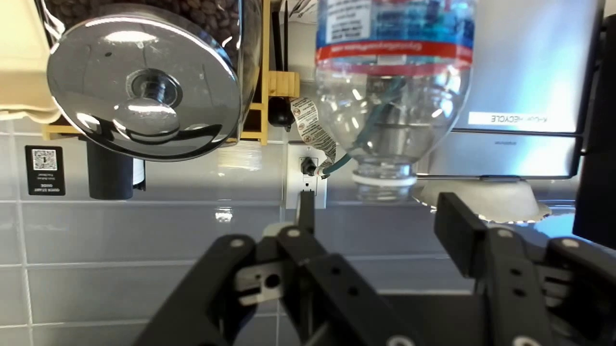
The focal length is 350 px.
distance from camera to pixel (x=18, y=101): 30.0cm
far object pixel (x=184, y=240) vs pixel (x=131, y=183): pixel (x=184, y=240)
lens-to-pixel (x=486, y=295) distance: 9.4cm
depth reading for pixel (x=487, y=157): 36.4cm
